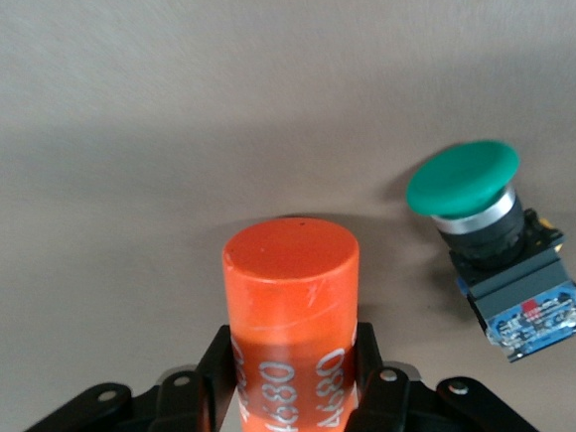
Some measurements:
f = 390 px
Suppose the green-capped button at (462, 180) gets towed away from the orange cylinder at (290, 268). Which side of the green-capped button at (462, 180) is at the back, left or right? Return JSON. -> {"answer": "left"}
Scanning the image like a line of English text, which would you come to first, the orange cylinder at (290, 268) or the green-capped button at (462, 180)? Return JSON. -> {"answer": "the orange cylinder"}
Suppose a haze effect is added that grows stronger toward the bottom of the picture; which of the green-capped button at (462, 180) or the orange cylinder at (290, 268) looks hazier? Return JSON. -> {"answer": "the orange cylinder"}
Cropping in from just one edge, from which edge, bottom or top, would the green-capped button at (462, 180) survive longer than the orange cylinder at (290, 268)? Return JSON. -> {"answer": "bottom"}
